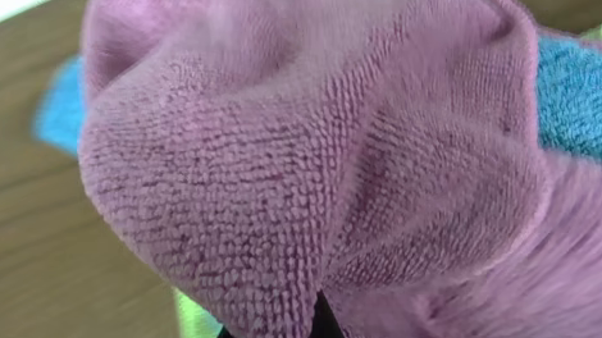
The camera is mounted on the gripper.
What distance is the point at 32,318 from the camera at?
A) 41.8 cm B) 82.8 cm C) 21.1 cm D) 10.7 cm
C
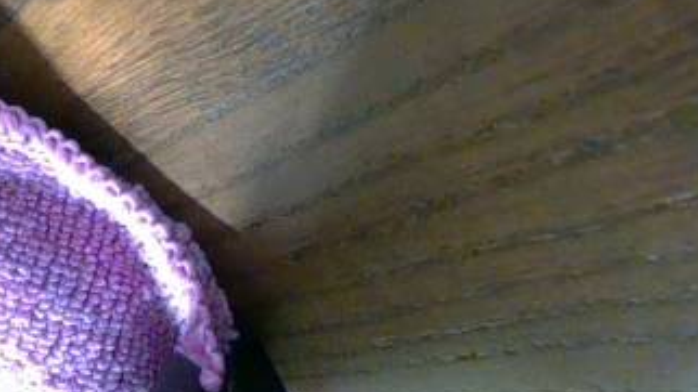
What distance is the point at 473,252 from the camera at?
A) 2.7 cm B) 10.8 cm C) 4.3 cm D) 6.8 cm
D
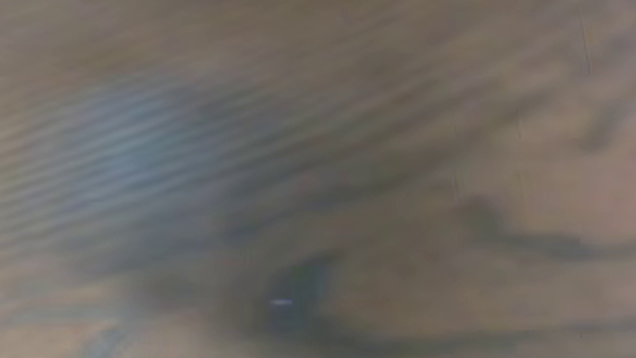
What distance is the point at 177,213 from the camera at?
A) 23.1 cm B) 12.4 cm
A
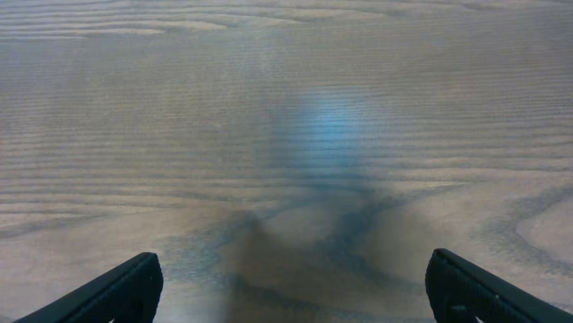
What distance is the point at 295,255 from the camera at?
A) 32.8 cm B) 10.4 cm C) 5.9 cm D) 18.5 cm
D
